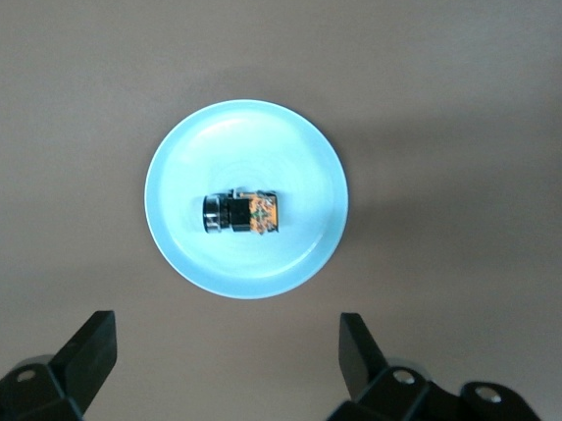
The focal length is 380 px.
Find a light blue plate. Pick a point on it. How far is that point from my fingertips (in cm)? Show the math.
Where the fingertips would meet: pixel (227, 333), depth: about 16.4 cm
Light blue plate: pixel (251, 145), depth: about 35.2 cm
Forward = object depth - fingertip depth = 35.2 - 16.4 = 18.8 cm
Right of the fingertips: about 1.1 cm
Down from the fingertips: about -10.3 cm
Distance = sqrt(forward^2 + right^2 + down^2) = sqrt(18.8^2 + 1.1^2 + (-10.3)^2) = 21.5 cm
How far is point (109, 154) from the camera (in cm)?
36.6
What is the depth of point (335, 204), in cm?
34.8
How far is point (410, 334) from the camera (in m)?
0.382
